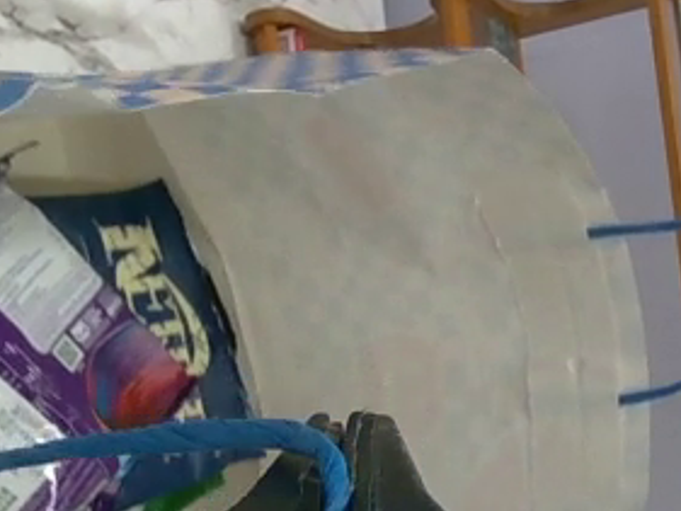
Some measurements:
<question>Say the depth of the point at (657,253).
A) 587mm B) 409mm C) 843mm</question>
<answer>C) 843mm</answer>
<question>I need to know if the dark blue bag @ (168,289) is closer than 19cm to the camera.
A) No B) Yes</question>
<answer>A) No</answer>
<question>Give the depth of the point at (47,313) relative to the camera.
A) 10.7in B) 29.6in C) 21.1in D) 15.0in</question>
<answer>D) 15.0in</answer>
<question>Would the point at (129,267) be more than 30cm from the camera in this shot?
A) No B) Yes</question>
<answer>B) Yes</answer>
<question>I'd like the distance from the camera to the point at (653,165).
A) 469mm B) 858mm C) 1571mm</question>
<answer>B) 858mm</answer>
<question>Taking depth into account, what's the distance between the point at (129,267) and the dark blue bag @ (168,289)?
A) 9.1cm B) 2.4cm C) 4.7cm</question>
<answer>B) 2.4cm</answer>
